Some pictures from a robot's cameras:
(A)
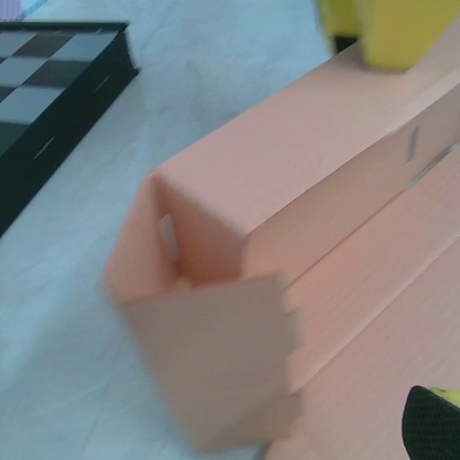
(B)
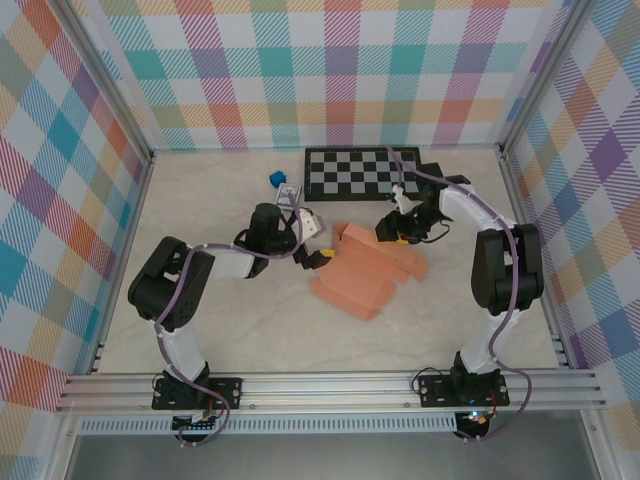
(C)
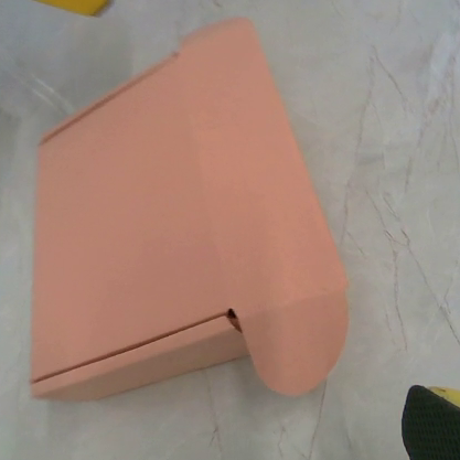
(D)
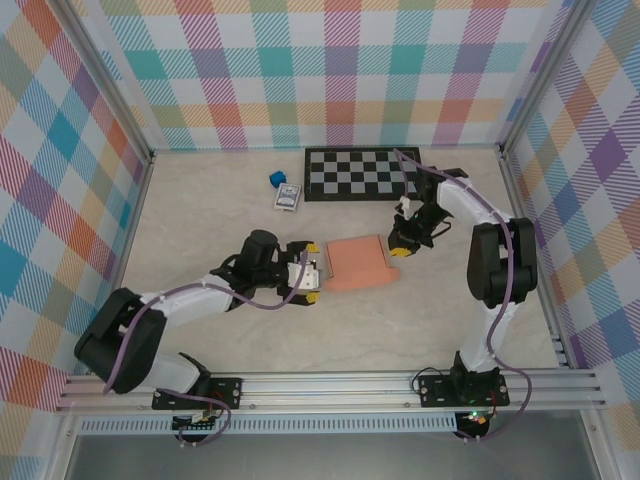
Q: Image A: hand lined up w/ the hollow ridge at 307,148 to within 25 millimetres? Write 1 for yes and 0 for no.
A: 0
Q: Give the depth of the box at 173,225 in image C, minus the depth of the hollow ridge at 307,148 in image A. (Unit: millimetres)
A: 59 millimetres.
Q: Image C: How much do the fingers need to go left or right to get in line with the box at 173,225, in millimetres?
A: 7 millimetres left.
